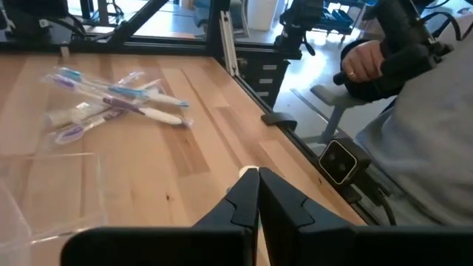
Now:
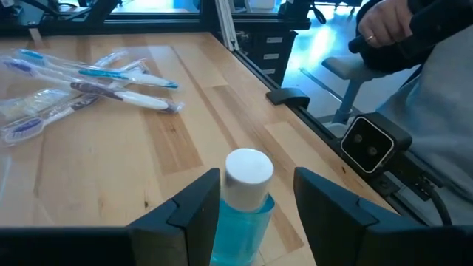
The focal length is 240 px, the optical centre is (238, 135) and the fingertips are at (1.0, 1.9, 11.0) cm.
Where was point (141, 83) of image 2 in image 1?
[159, 101]
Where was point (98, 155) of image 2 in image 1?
[128, 158]
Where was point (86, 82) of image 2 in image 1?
[115, 98]
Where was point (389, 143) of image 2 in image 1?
[353, 161]
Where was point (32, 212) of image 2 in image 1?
[80, 198]
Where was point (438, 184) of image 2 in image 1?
[387, 193]
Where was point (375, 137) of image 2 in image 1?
[344, 156]
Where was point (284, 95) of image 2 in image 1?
[275, 118]
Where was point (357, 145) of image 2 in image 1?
[331, 162]
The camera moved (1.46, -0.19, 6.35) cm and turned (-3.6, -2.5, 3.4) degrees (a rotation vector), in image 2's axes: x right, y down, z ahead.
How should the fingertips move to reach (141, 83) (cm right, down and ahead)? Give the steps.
Match in image 1: (159, 101)
Lens distortion: small
With the camera's turn undone = (159, 101) rotated by (3.6, 2.5, -3.4) degrees = (167, 90)
Parallax in x = 167 − 141 = 26 px
Pixels from centre = 167 − 238 = -71 px
Depth = (focal length × move right − pixels from centre × move ahead) / parallax = (240 × 1.46 − (-71) × 6.35) / 26 = (350.4 − (-450.85)) / 26 = 801.25 / 26 = 30.8 cm
Right of the camera = (x − centre x) × depth / focal length = (141 − 238) × 30.8 / 240 = -12.4 cm
Down from the camera = (y − centre y) × depth / focal length = (83 − 135) × 30.8 / 240 = -6.7 cm
From the fingertips = (right, down, depth) − fingertips = (-12.4, -6.7, 30.8) − (1.0, 1.9, 11.0) = (-13.4, -8.6, 19.8) cm
Between the fingers? no
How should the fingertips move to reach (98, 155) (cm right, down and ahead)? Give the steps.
Match in image 1: (128, 158)
Lens distortion: small
With the camera's turn undone = (128, 158) rotated by (3.6, 2.5, -3.4) degrees = (142, 149)
Parallax in x = 142 − 98 = 44 px
Pixels from centre = 142 − 238 = -96 px
Depth = (focal length × move right − pixels from centre × move ahead) / parallax = (240 × 1.46 − (-96) × 6.35) / 44 = (350.4 − (-609.6)) / 44 = 960 / 44 = 21.8 cm
Right of the camera = (x − centre x) × depth / focal length = (98 − 238) × 21.8 / 240 = -12.7 cm
Down from the camera = (y − centre y) × depth / focal length = (155 − 135) × 21.8 / 240 = 1.8 cm
From the fingertips = (right, down, depth) − fingertips = (-12.7, 1.8, 21.8) − (1.0, 1.9, 11.0) = (-13.7, -0.1, 10.8) cm
Between the fingers? no
